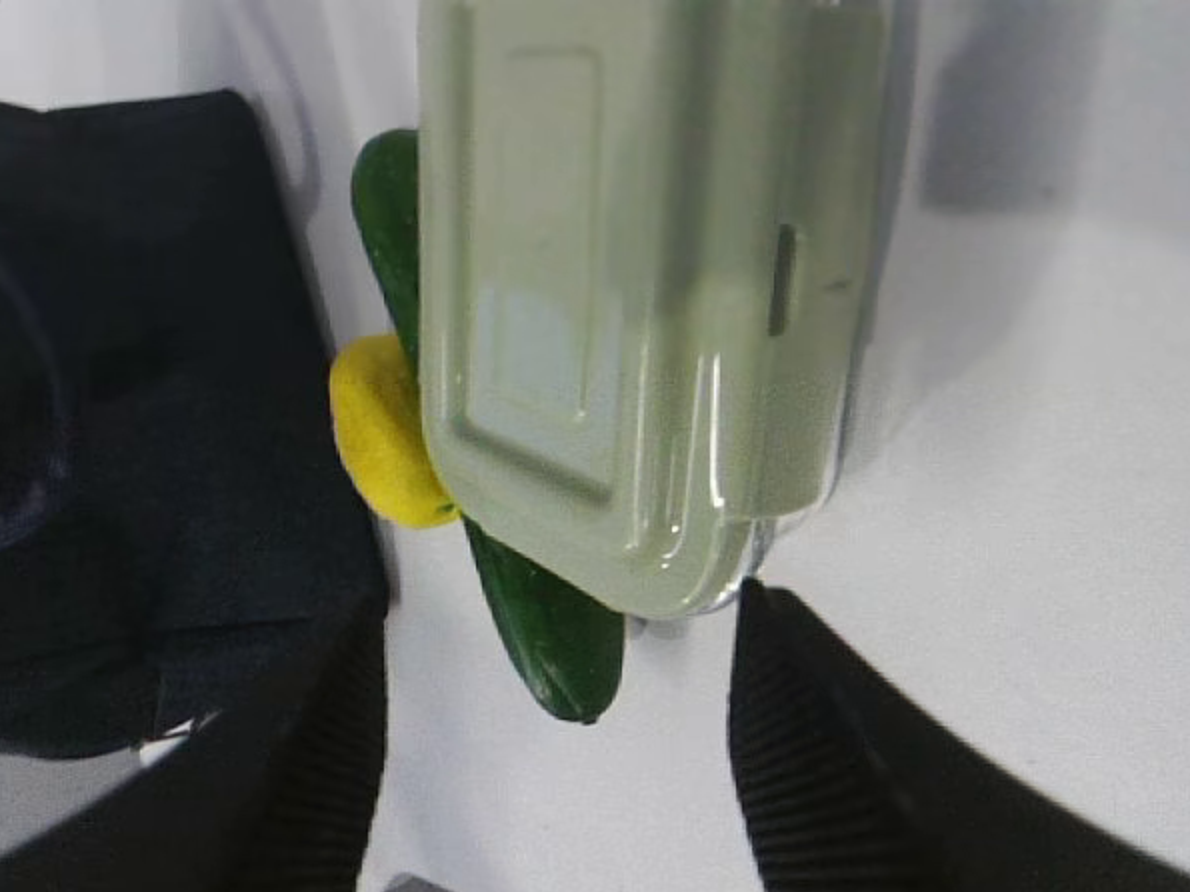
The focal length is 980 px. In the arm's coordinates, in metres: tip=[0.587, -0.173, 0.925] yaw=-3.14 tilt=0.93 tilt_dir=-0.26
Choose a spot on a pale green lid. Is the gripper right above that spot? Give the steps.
Pale green lid: pixel (649, 175)
Where the gripper would land: (1008, 495)
Gap right in the image ≈ -0.035 m
Gap up in the image ≈ 0.060 m
Image right, in the arm's axes = (cos(yaw), sin(yaw)) = (cos(-3.14), sin(-3.14)) = (-1.000, -0.002)
Image up, in the arm's axes = (-sin(yaw), cos(yaw)) = (0.002, -1.000)
Move = gap right × image right + gap up × image up = -0.035 × (-1.000, -0.002) + 0.060 × (0.002, -1.000) = (0.035, -0.060) m
New position = tip + move = (0.587, -0.173) + (0.035, -0.060) = (0.622, -0.233) m
Length of the move = √(0.035² + (-0.060)²) = 0.069 m
Lined up (within 0.02 m)? 0.069 ≥ 0.02, so no
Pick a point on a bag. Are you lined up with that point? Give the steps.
Bag: pixel (143, 519)
Where the gripper would land: (1008, 495)
Gap right in the image ≈ -0.261 m
Gap up in the image ≈ -0.050 m
Image right, in the arm's axes = (cos(yaw), sin(yaw)) = (cos(-3.14), sin(-3.14)) = (-1.000, -0.002)
Image up, in the arm's axes = (-sin(yaw), cos(yaw)) = (0.002, -1.000)
Move = gap right × image right + gap up × image up = -0.261 × (-1.000, -0.002) + (-0.050) × (0.002, -1.000) = (0.261, 0.051) m
New position = tip + move = (0.587, -0.173) + (0.261, 0.051) = (0.848, -0.122) m
Length of the move = √(0.261² + 0.051²) = 0.266 m
Lined up (within 0.02 m)? 0.266 ≥ 0.02, so no
